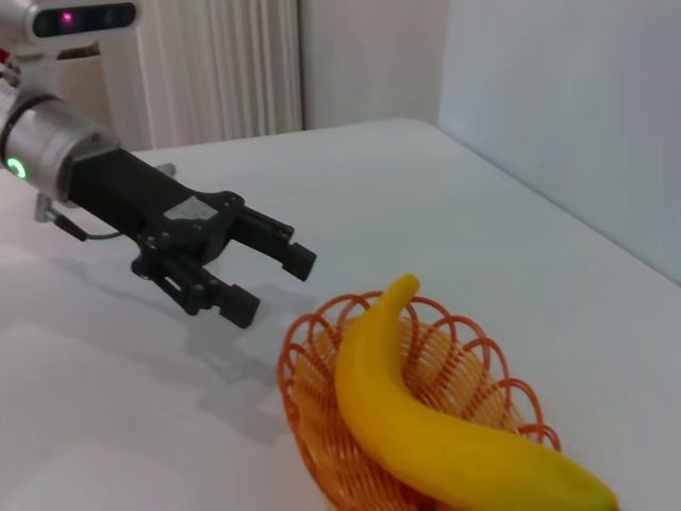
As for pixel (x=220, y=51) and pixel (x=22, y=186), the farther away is pixel (x=220, y=51).
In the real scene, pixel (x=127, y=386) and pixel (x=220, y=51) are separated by 134.5 cm, point to point.
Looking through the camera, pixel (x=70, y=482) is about 34.1 cm away.
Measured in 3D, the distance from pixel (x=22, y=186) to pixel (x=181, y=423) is 40.2 cm.
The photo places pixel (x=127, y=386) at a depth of 40.4 cm.
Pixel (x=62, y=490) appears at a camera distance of 33.7 cm.
